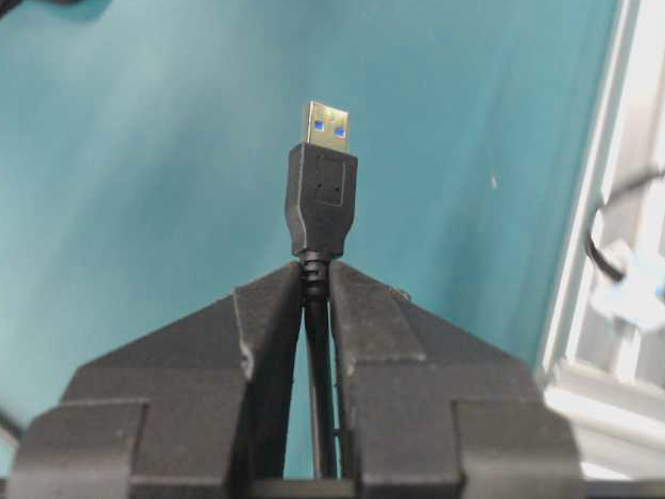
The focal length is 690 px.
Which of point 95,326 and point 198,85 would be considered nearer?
point 95,326

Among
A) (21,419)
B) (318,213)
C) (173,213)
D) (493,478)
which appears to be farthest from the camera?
(173,213)

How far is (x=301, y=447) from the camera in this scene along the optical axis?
0.213 meters

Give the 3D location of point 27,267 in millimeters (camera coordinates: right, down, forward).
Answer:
(-101, 6, 228)

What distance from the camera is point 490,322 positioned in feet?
0.748

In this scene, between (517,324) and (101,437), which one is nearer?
(101,437)

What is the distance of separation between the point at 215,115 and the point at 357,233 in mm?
68

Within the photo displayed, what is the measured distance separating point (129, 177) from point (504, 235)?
132mm

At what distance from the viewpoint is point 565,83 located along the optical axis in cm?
26.1

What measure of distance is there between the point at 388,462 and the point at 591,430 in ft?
0.501

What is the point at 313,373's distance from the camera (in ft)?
0.509

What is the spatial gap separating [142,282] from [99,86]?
79 millimetres

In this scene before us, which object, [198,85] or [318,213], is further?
[198,85]

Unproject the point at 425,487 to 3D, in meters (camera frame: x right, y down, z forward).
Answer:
(0.009, 0.022, 0.064)

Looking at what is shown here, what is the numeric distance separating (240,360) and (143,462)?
0.021 meters

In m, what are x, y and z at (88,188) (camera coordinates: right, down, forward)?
(-0.084, -0.021, 0.239)

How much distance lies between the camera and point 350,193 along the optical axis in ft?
0.545

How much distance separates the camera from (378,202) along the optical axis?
242mm

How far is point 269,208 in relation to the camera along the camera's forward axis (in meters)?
0.240

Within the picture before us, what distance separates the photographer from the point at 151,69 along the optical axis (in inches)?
10.10

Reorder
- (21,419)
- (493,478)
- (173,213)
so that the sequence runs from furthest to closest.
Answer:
(173,213) > (21,419) > (493,478)

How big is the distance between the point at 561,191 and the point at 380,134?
67 millimetres

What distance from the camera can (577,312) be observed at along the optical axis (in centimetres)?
20.5
